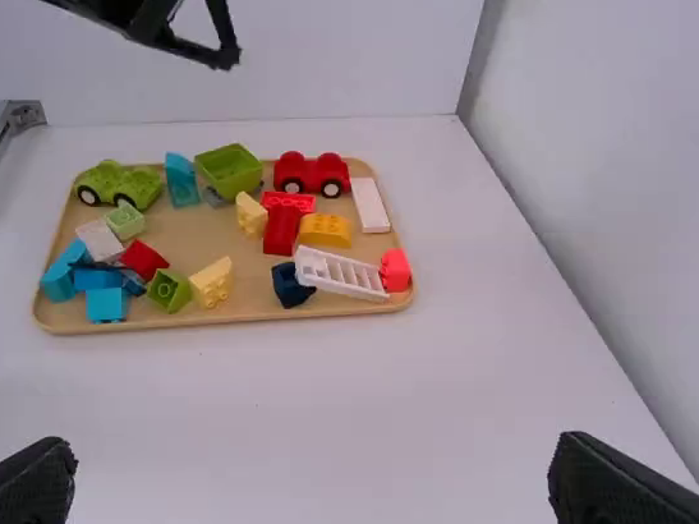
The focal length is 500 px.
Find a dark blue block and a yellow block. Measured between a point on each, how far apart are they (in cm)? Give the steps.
Dark blue block: at (291, 293), depth ≈ 48.6 cm
Yellow block: at (320, 229), depth ≈ 55.9 cm
Gap across the image ≈ 7.5 cm
Depth gap = 55.9 - 48.6 = 7.3 cm
Straight-line distance = √(gap across the image² + depth gap²) = √(7.5² + 7.3²) = 10.5 cm
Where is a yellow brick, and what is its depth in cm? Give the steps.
Location: (252, 216)
Opposite edges: (251, 198), (251, 235)
Apparent span = 235 - 198 = 37 px
Actual span ≈ 4.2 cm
Depth = focal length · actual span / apparent span = 500 · 4.2 / 37 = 56.8 cm
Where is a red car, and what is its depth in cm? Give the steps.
Location: (298, 174)
Opposite edges: (274, 173), (348, 175)
Apparent span = √((348 - 274)² + (175 - 173)²) = 74 px
Actual span ≈ 9.2 cm
Depth = focal length · actual span / apparent span = 500 · 9.2 / 74 = 62.2 cm
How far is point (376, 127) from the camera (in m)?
0.77
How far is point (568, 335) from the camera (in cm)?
50.2
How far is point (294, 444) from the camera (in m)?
0.41
